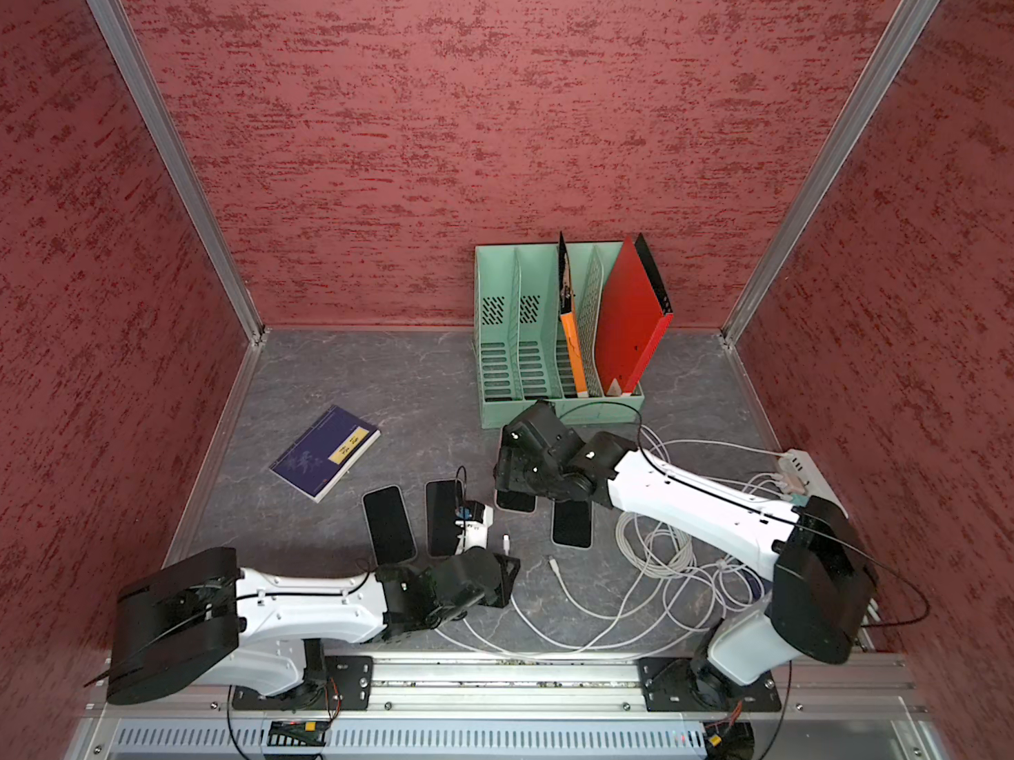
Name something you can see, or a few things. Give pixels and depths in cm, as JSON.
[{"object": "red folder", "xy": [627, 315], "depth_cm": 99.9}, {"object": "orange folder", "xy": [565, 280], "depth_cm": 90.1}]
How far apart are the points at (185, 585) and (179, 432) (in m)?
0.588
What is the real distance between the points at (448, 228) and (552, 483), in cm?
61.0
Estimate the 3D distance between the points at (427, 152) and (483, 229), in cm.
19.6
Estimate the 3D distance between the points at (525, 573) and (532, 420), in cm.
36.4
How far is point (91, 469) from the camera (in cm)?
73.7
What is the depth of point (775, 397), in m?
1.116
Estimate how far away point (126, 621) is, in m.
0.452
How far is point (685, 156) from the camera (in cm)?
92.8
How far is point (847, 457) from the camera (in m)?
0.901
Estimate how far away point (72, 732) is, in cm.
71.5
